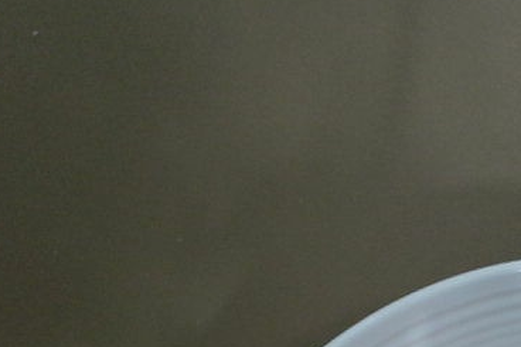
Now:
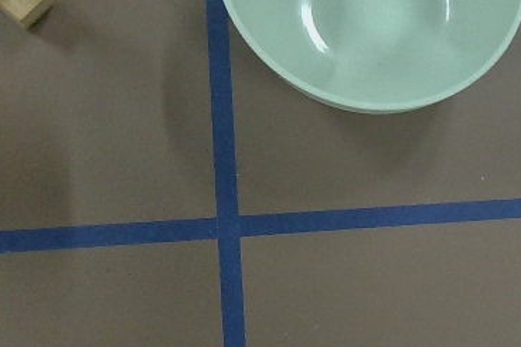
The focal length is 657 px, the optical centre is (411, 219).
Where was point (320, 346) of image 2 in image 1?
out of view
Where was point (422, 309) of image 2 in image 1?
out of view
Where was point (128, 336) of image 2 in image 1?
out of view
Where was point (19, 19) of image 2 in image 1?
out of view
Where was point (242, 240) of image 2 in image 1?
out of view
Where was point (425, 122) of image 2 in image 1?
out of view
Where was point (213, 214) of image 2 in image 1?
out of view
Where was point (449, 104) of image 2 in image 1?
out of view
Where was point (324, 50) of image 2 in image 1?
out of view
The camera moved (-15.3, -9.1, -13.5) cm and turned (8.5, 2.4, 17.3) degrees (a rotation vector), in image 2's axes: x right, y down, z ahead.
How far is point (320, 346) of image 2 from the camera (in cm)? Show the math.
In image 1: out of view, so can't triangulate
Estimated depth ~ 31.3 cm
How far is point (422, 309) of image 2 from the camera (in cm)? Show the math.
In image 1: out of view, so can't triangulate
Estimated depth ~ 32.3 cm
